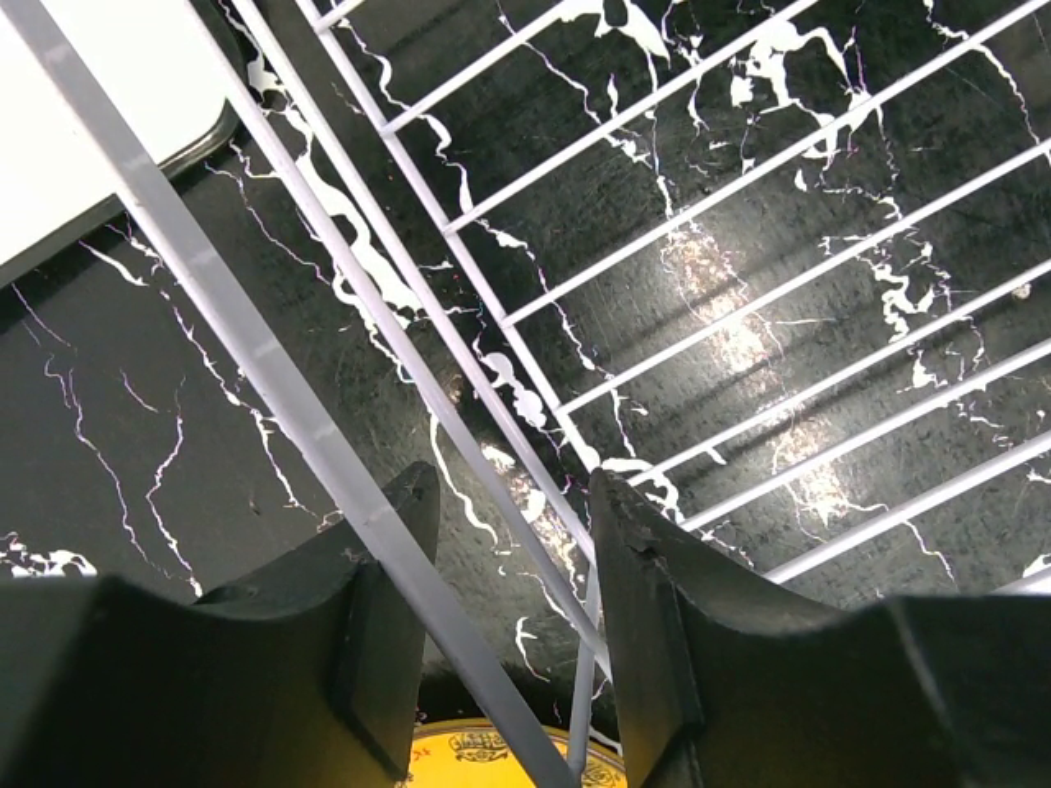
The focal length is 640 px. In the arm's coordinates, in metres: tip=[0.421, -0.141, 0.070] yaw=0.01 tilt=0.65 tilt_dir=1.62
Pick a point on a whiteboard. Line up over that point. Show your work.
Whiteboard: pixel (140, 48)
Spot straight below the gripper: (527, 422)
Error right in the image ≈ -0.099 m
Error up in the image ≈ 0.103 m
Image right, in the arm's axes = (cos(yaw), sin(yaw)) = (cos(0.01), sin(0.01)) = (1.000, 0.010)
Image up, in the arm's axes = (-sin(yaw), cos(yaw)) = (-0.010, 1.000)
Move = error right · image right + error up · image up = -0.099 · (1.000, 0.010) + 0.103 · (-0.010, 1.000) = (-0.100, 0.102) m
Target = tip + move = (0.421, -0.141) + (-0.100, 0.102) = (0.321, -0.039) m
Length of the move = √((-0.100)² + 0.102²) = 0.143 m
Lined up before moving (within 0.02 m)? 0.143 ≥ 0.02, so no
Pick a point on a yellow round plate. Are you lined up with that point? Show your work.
Yellow round plate: pixel (462, 754)
Spot straight below the gripper: (527, 422)
Error right in the image ≈ -0.022 m
Error up in the image ≈ -0.127 m
Image right, in the arm's axes = (cos(yaw), sin(yaw)) = (cos(0.01), sin(0.01)) = (1.000, 0.010)
Image up, in the arm's axes = (-sin(yaw), cos(yaw)) = (-0.010, 1.000)
Move = error right · image right + error up · image up = -0.022 · (1.000, 0.010) + (-0.127) · (-0.010, 1.000) = (-0.021, -0.127) m
Target = tip + move = (0.421, -0.141) + (-0.021, -0.127) = (0.400, -0.268) m
Length of the move = √((-0.021)² + (-0.127)²) = 0.129 m
Lined up (within 0.02 m)? 0.129 ≥ 0.02, so no
